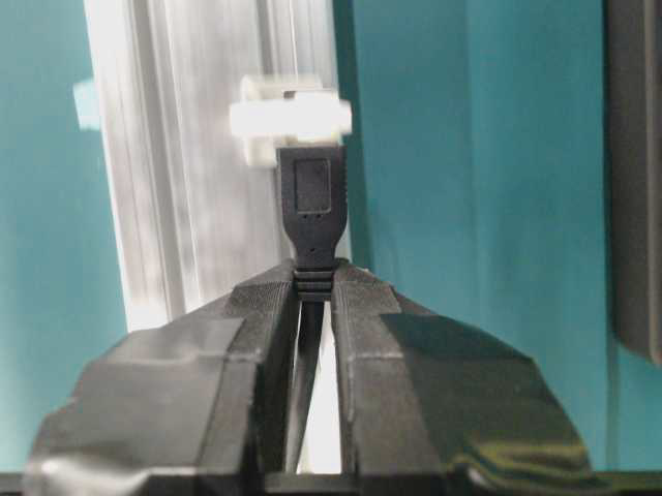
Operator: Measure the plug at 313,213 to the point at 557,103, straight line. A rough figure will do.
Robot: Around 11 cm
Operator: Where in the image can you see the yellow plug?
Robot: Can't see any yellow plug
Operator: Tell me the distance from the viewpoint to the point at 472,295. A rough figure will do.
Robot: Around 22 cm
Operator: What's the depth to the point at 213,265? A rough figure will do.
Robot: Around 18 cm
